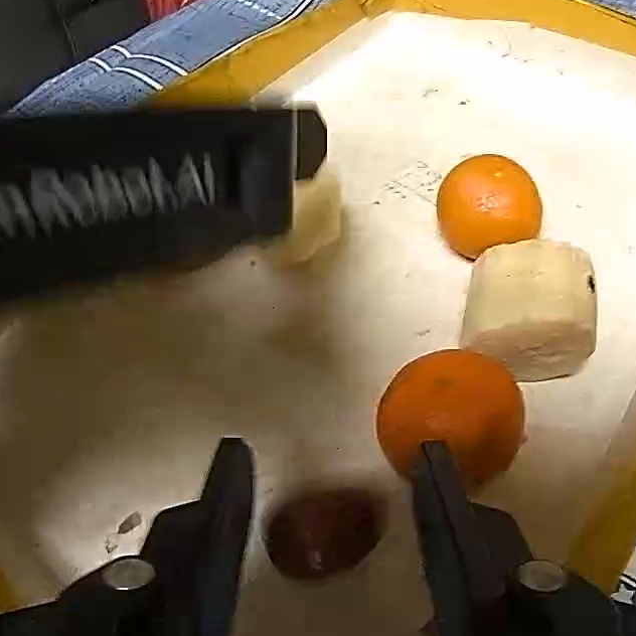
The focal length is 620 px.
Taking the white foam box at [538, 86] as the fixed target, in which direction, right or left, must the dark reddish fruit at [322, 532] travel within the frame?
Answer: right
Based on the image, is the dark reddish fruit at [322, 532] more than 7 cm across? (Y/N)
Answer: N
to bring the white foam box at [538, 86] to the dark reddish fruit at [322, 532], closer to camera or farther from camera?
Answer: closer
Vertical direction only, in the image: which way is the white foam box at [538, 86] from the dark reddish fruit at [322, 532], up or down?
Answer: up
